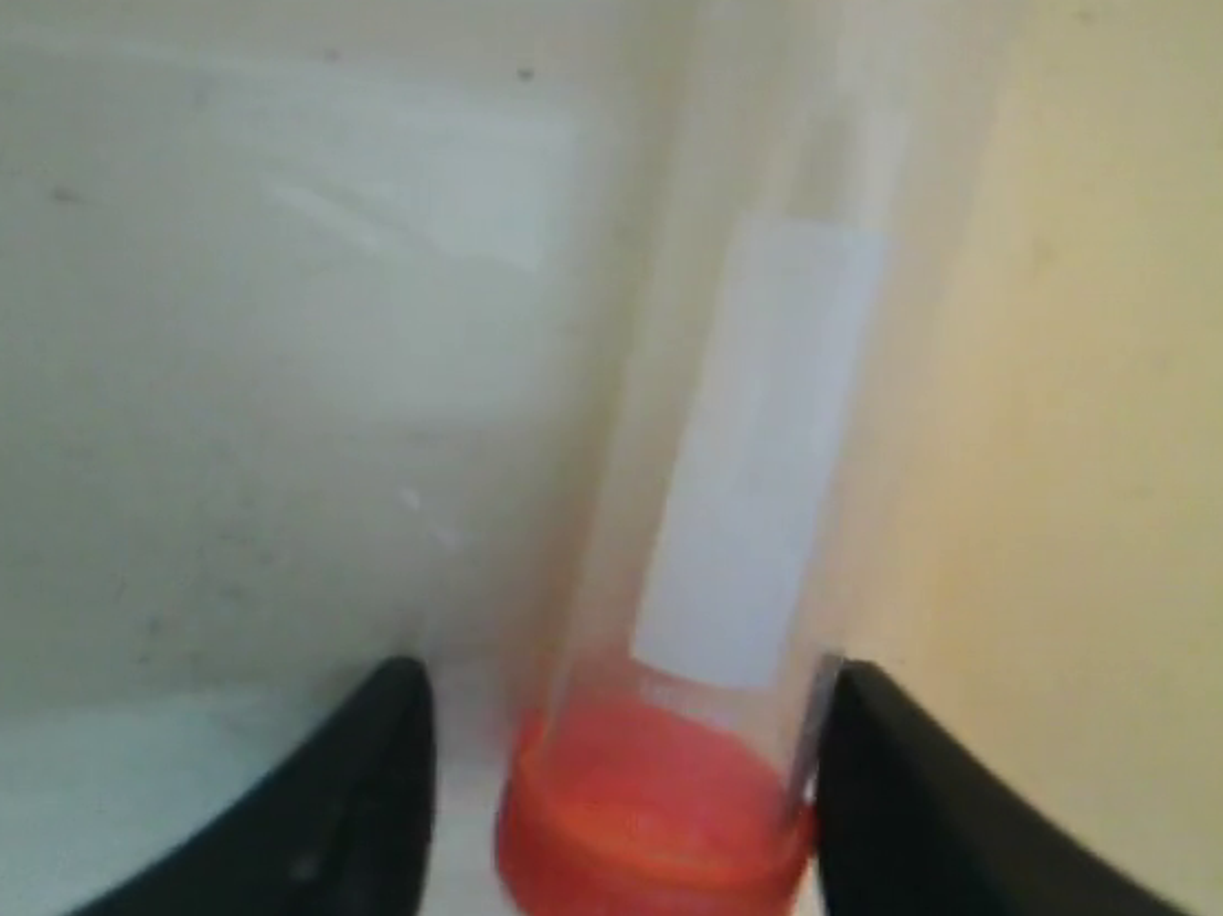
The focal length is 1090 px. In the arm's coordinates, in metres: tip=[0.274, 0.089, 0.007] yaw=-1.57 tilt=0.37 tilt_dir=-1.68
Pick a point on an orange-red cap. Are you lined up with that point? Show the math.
Orange-red cap: pixel (652, 872)
Spot straight below the gripper: (631, 740)
Error right in the image ≈ -0.007 m
Error up in the image ≈ 0.002 m
Image right, in the arm's axes = (cos(yaw), sin(yaw)) = (cos(-1.57), sin(-1.57)) = (0.001, -1.000)
Image up, in the arm's axes = (-sin(yaw), cos(yaw)) = (1.000, 0.001)
Move = error right · image right + error up · image up = -0.007 · (0.001, -1.000) + 0.002 · (1.000, 0.001) = (0.002, 0.007) m
Target = tip + move = (0.274, 0.089) + (0.002, 0.007) = (0.276, 0.096) m
Length of the move = √(0.002² + 0.007²) = 0.007 m
Lined up (within 0.02 m)? 0.007 < 0.02, so yes
